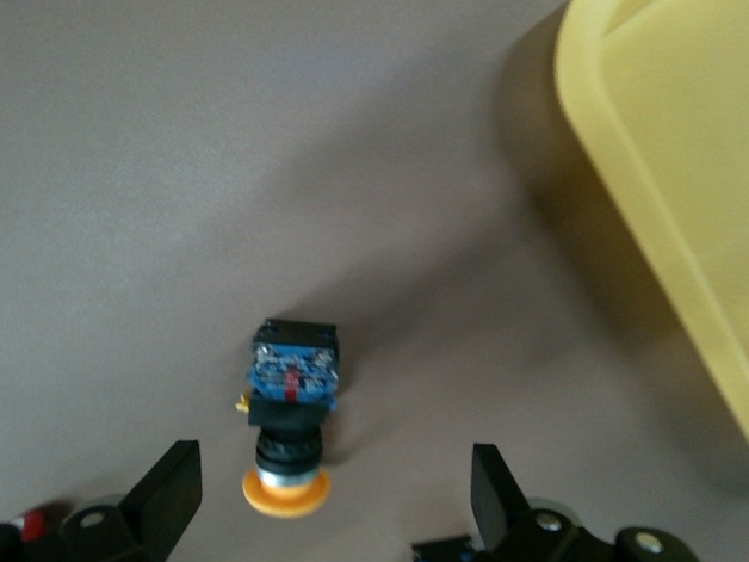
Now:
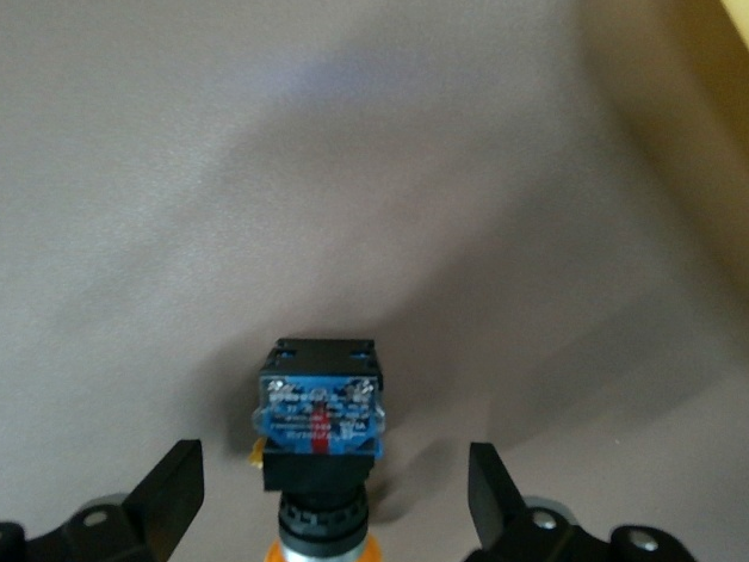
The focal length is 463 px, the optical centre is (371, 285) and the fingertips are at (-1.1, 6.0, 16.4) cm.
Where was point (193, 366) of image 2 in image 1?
[200, 335]
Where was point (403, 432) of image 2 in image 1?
[352, 394]
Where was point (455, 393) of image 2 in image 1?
[391, 369]
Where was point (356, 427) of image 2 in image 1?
[316, 384]
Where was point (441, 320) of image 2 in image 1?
[385, 314]
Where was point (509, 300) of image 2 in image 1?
[434, 304]
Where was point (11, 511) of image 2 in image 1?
[51, 438]
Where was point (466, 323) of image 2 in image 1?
[402, 318]
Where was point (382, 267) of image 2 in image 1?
[345, 274]
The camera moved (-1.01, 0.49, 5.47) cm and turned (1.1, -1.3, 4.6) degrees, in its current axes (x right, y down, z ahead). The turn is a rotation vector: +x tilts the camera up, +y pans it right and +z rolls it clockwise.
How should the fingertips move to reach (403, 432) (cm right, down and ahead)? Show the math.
In image 1: (352, 394)
Lens distortion: small
Without the rotation = (352, 394) rotated by (-1.1, 1.3, -4.6) degrees = (372, 404)
Disparity in x = 372 - 403 = -31 px
Pixels from centre = 372 - 371 = 1 px
Depth = (focal length * move right - pixels from centre * move ahead) / disparity = (463 * (-1.01) - 1 * 5.47) / (-31) = (-467.63 - 5.47) / (-31) = -473.1 / (-31) = 15.3 cm
Right of the camera = (x - centre x) * depth / focal length = (403 - 371) * 15.3 / 463 = 1.1 cm
Down from the camera = (y - centre y) * depth / focal length = (432 - 285) * 15.3 / 463 = 4.9 cm
Offset = (right, down, depth) - fingertips = (1.1, 4.9, 15.3) - (-1.1, 6.0, 16.4) = (2.2, -1.1, -1.1) cm
Between the fingers? maybe
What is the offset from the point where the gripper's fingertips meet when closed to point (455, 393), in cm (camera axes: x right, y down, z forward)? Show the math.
In image 1: (391, 369)
Lens distortion: small
Without the rotation = (391, 369) rotated by (-1.1, 1.3, -4.6) degrees = (409, 376)
Disparity in x = 409 - 455 = -46 px
Pixels from centre = 409 - 371 = 38 px
Depth = (focal length * move right - pixels from centre * move ahead) / disparity = (463 * (-1.01) - 38 * 5.47) / (-46) = (-467.63 - 207.86) / (-46) = -675.49 / (-46) = 14.7 cm
Right of the camera = (x - centre x) * depth / focal length = (455 - 371) * 14.7 / 463 = 2.7 cm
Down from the camera = (y - centre y) * depth / focal length = (393 - 285) * 14.7 / 463 = 3.4 cm
Offset = (right, down, depth) - fingertips = (2.7, 3.4, 14.7) - (-1.1, 6.0, 16.4) = (3.8, -2.6, -1.7) cm
Between the fingers? no
